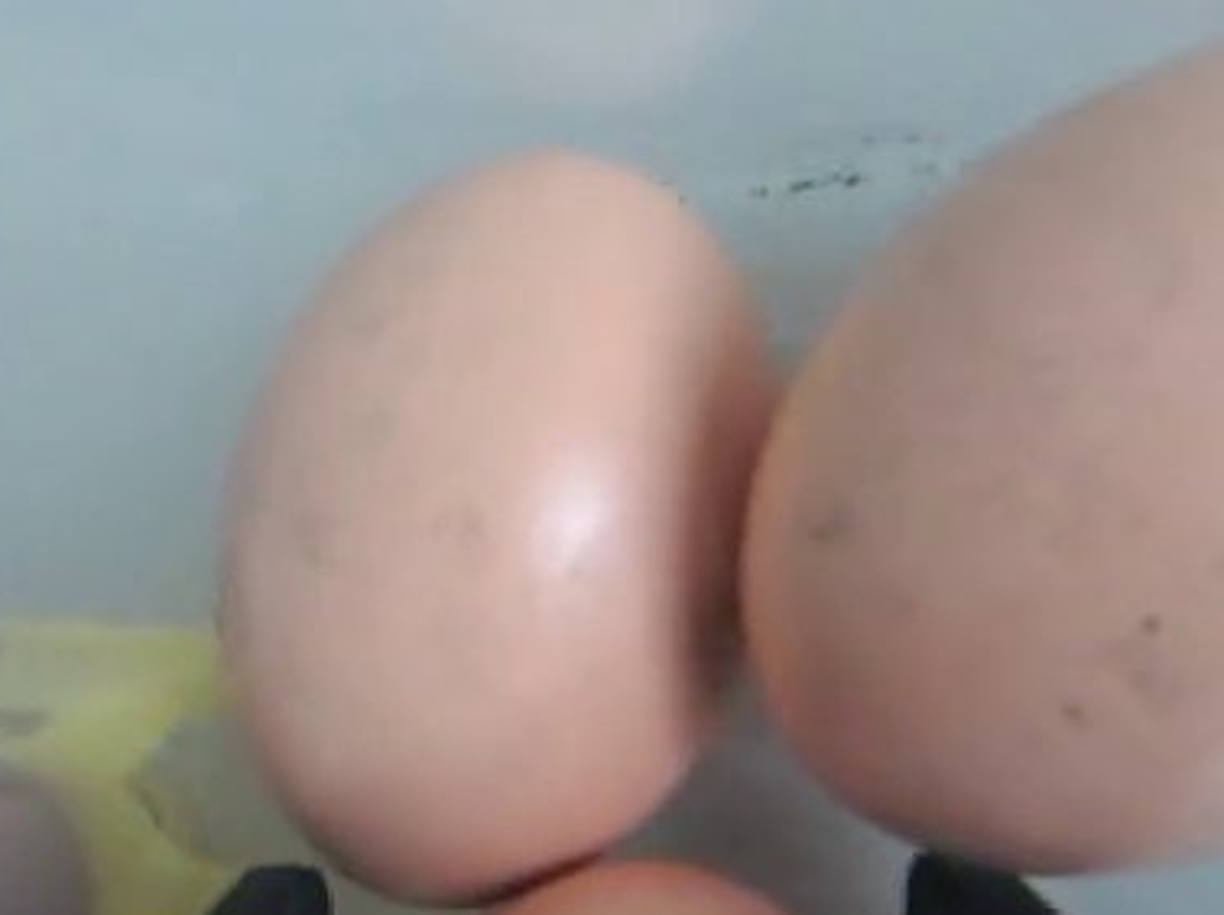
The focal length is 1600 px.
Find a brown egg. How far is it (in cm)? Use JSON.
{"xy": [1202, 465], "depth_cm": 7.4}
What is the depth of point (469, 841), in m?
0.099
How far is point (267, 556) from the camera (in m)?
0.099
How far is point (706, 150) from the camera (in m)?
0.149
